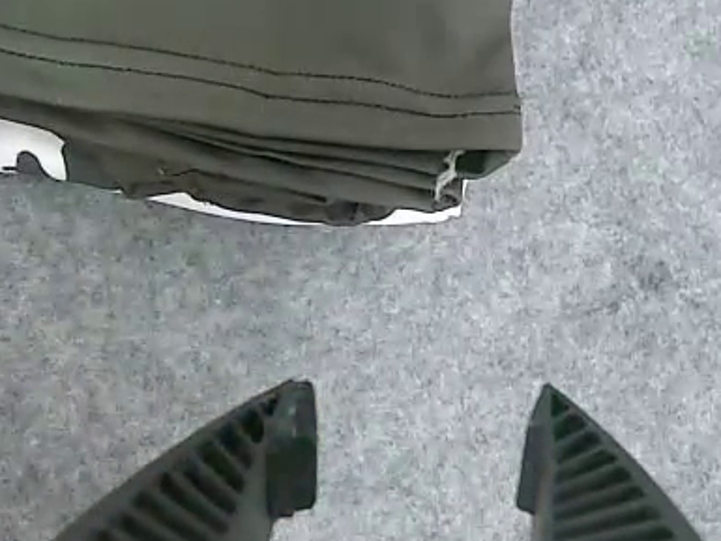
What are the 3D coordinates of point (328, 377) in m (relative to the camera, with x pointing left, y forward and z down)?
(0.010, 0.265, 0.033)

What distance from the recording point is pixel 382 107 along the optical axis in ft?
0.699

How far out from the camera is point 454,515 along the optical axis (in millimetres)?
277

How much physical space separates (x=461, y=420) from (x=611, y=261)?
0.075 meters

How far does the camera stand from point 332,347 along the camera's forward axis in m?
0.265

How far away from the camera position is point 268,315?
259mm

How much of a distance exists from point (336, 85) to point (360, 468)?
0.402 feet

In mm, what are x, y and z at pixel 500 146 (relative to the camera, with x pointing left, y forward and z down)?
(-35, 211, -31)

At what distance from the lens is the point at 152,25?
0.209 m

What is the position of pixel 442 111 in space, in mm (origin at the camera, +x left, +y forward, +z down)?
(-21, 214, -40)

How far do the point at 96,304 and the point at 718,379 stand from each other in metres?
0.212

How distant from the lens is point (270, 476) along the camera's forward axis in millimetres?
118

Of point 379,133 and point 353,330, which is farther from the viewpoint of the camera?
point 353,330

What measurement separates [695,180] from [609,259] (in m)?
0.044

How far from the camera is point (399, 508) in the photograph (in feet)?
0.891

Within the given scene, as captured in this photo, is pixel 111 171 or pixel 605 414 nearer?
pixel 111 171

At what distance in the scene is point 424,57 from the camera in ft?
0.721

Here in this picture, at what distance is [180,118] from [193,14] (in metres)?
0.027

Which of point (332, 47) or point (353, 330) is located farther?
point (353, 330)

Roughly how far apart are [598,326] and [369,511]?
3.91 inches

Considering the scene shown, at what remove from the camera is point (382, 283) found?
0.270 meters
